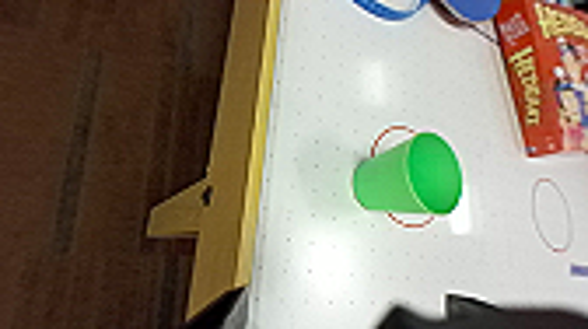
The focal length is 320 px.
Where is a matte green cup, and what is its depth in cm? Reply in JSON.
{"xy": [407, 180], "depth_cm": 27.6}
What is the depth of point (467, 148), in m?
0.474
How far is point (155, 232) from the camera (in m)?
0.767
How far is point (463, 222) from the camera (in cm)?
43.5
